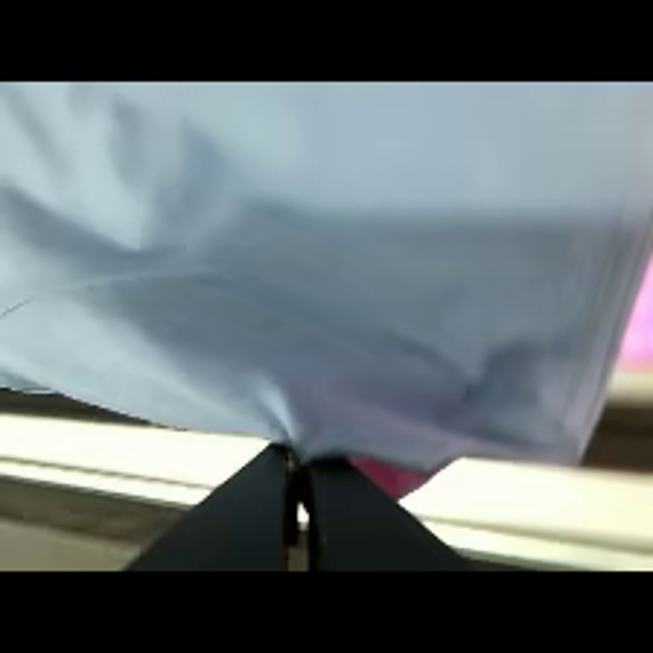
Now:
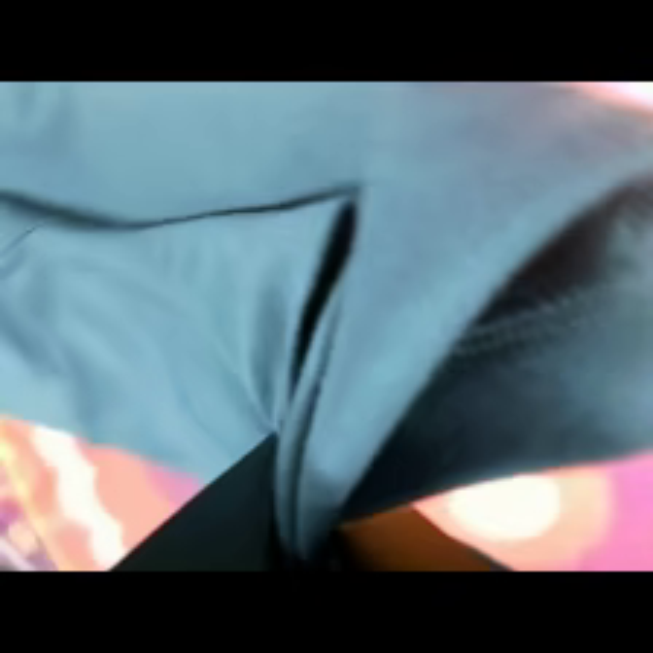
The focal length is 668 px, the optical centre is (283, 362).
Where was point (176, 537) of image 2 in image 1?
on the gripper
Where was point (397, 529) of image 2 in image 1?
on the gripper
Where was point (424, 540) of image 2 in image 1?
on the gripper
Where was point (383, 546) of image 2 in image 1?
on the gripper
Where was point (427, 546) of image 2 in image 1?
on the gripper
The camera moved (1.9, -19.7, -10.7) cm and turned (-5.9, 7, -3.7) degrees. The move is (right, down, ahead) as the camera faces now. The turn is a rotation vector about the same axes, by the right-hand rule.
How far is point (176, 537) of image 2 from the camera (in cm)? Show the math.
Same point in image 1: it moves with the camera, so can't triangulate
Depth by eye ≈ 10.5 cm
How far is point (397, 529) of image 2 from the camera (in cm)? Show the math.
Same point in image 1: it moves with the camera, so can't triangulate
Depth by eye ≈ 11.3 cm
